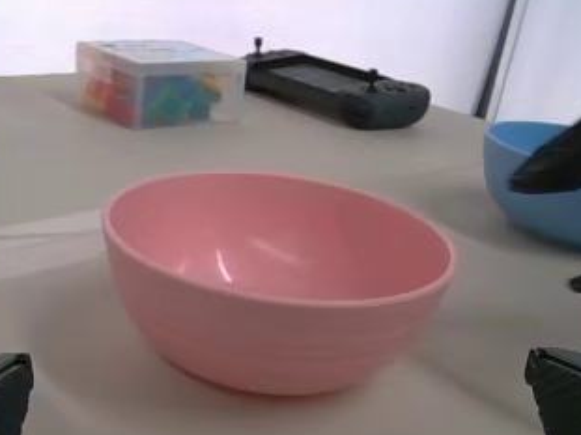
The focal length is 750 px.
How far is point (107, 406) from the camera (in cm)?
26.2
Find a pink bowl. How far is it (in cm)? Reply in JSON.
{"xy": [277, 279], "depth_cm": 34.5}
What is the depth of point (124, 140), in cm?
59.3
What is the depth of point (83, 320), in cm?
31.7
